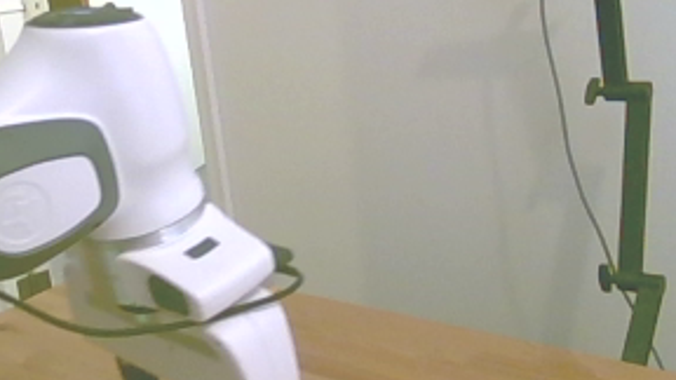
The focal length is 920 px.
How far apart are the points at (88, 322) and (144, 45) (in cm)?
24.4
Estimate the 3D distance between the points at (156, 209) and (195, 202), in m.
0.030
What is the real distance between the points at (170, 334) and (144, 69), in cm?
18.1
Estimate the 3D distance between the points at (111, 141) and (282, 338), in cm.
16.1
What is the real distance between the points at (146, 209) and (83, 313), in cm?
16.1
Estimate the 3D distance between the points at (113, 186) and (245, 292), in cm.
10.2
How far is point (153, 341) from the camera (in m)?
0.617
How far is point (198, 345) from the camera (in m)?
0.579
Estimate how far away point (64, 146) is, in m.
0.494
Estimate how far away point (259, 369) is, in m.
0.549
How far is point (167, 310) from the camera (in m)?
0.565
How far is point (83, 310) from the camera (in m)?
0.673
